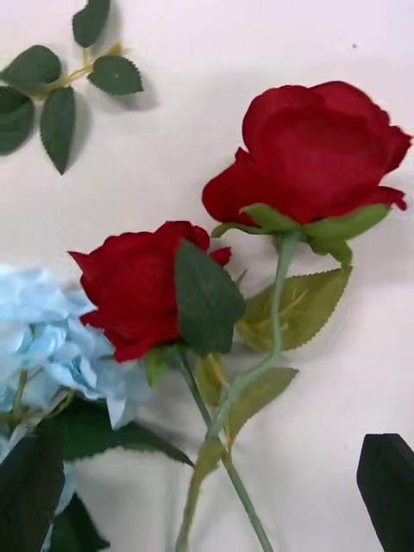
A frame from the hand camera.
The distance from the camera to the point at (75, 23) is 23 cm.
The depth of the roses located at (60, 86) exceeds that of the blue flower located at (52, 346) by 6 cm.
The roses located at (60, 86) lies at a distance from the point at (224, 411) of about 25 cm.
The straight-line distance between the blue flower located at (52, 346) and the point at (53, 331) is 1 cm.
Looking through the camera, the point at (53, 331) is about 19 cm away.
